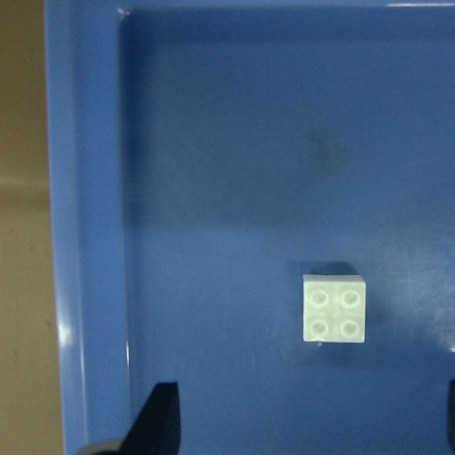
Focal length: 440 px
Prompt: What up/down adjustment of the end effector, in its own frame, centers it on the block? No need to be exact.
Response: Jog 11 mm up.

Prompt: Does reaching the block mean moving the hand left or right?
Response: Hmm, right.

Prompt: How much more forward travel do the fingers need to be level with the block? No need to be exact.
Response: The block: 81 mm.

